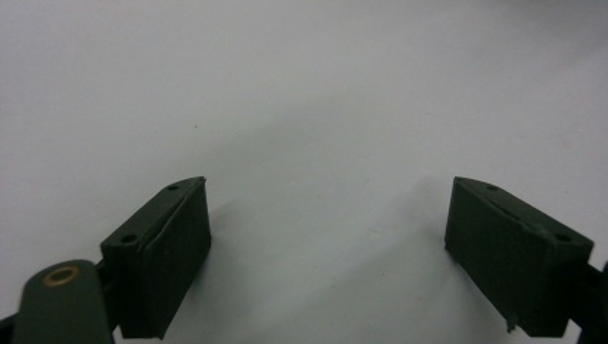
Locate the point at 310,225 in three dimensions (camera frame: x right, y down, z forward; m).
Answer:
(0.002, 0.018, 0.106)

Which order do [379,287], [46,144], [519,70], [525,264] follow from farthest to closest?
[519,70] > [46,144] > [379,287] > [525,264]

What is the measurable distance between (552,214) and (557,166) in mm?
22

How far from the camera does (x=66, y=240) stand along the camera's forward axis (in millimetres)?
100

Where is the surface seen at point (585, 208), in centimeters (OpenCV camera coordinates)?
(10.2, 1.3, 11.2)

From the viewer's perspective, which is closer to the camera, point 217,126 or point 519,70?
point 217,126

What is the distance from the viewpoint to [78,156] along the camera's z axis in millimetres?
115

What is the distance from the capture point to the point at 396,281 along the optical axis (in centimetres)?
9.7

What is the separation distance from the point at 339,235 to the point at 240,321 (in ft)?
0.132

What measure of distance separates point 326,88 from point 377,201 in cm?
5.6

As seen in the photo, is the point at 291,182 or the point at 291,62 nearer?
the point at 291,182

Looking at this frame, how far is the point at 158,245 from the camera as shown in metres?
0.063

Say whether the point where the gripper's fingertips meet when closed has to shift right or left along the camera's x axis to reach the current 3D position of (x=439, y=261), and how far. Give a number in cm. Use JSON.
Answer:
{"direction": "right", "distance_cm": 3.4}

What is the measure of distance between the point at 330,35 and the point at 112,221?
0.125m

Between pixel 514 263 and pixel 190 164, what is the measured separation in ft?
0.337

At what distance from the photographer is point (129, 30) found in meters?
0.151

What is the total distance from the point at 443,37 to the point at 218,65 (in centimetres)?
11.2

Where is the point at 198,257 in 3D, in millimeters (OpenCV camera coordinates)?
(-30, 24, 88)

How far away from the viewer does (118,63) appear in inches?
5.51

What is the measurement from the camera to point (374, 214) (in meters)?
0.108

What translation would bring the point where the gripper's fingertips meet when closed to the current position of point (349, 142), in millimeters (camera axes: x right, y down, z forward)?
(8, -19, 9)

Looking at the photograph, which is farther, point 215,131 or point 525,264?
point 215,131

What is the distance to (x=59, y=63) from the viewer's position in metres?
0.138

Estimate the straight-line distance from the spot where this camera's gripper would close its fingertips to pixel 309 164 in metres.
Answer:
0.014

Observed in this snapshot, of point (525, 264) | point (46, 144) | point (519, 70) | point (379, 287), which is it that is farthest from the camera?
point (519, 70)

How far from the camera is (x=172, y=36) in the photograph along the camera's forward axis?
0.150m

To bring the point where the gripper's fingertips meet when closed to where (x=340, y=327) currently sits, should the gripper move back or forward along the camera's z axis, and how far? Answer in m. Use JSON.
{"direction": "back", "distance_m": 0.023}
